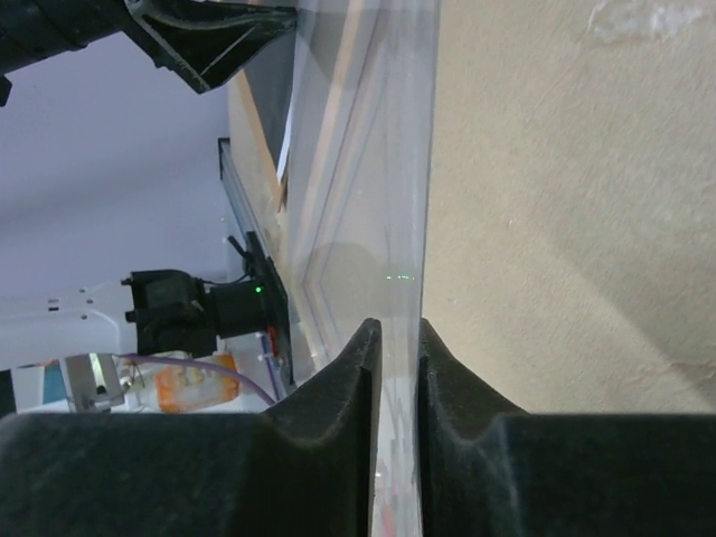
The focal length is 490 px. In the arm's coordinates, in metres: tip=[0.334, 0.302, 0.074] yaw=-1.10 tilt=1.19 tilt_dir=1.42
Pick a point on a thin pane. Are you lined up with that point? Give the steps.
Thin pane: at (366, 168)
Where the gripper would land, going straight down: (542, 295)
Offset right in the image ≈ -0.142 m
Offset up in the image ≈ 0.032 m
Image right, in the arm's axes = (cos(yaw), sin(yaw)) = (cos(-1.10), sin(-1.10)) = (0.454, -0.891)
Image up, in the arm's axes = (-sin(yaw), cos(yaw)) = (0.891, 0.454)
Move = offset right · image right + offset up · image up = -0.142 · (0.454, -0.891) + 0.032 · (0.891, 0.454) = (-0.036, 0.141) m
Goal = tip + move = (0.334, 0.302) + (-0.036, 0.141) = (0.298, 0.443) m
Distance to move = √((-0.036)² + 0.141²) = 0.146 m
Lined up (within 0.02 m)? 0.146 ≥ 0.02, so no
